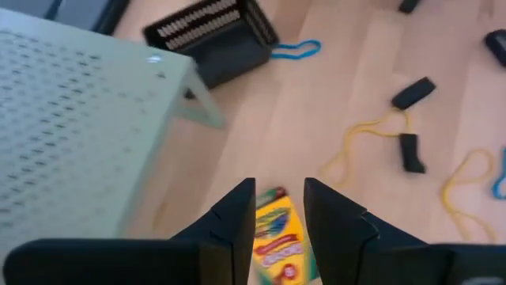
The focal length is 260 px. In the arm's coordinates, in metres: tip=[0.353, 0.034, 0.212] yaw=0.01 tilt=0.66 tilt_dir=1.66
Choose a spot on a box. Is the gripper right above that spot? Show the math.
Box: pixel (277, 233)
Spot straight below the gripper: (276, 213)
Error right in the image ≈ 0.001 m
Error up in the image ≈ -0.023 m
Image right, in the arm's axes = (cos(yaw), sin(yaw)) = (cos(0.01), sin(0.01)) = (1.000, 0.010)
Image up, in the arm's axes = (-sin(yaw), cos(yaw)) = (-0.010, 1.000)
Move = error right * image right + error up * image up = 0.001 * (1.000, 0.010) + (-0.023) * (-0.010, 1.000) = (0.001, -0.023) m
Goal = tip + move = (0.353, 0.034) + (0.001, -0.023) = (0.354, 0.011) m
Length of the move = sqrt(0.001^2 + (-0.023)^2) = 0.023 m
Lined up (within 0.02 m)? 0.023 >= 0.02, so no
